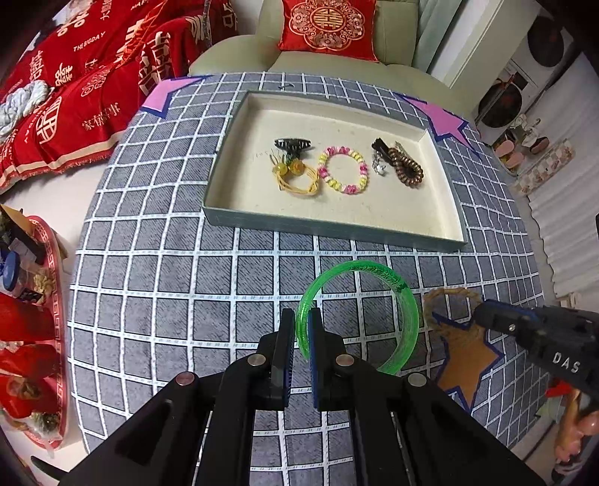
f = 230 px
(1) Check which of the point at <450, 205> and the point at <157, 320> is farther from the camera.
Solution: The point at <450, 205> is the more distant one.
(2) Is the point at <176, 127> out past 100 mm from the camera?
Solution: Yes
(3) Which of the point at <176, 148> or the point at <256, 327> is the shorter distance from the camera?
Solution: The point at <256, 327> is the nearer one.
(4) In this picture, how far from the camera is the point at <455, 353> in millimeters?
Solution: 208 mm, roughly.
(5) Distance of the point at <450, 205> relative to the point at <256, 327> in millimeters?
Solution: They're about 277 mm apart.
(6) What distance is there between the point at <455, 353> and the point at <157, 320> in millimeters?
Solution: It comes to 319 mm.
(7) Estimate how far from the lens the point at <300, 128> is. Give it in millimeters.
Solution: 285 mm from the camera.
